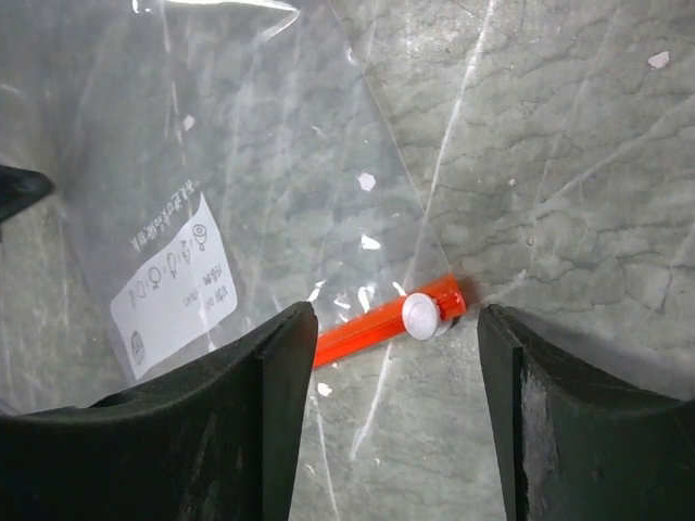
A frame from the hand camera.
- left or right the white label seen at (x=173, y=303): Left.
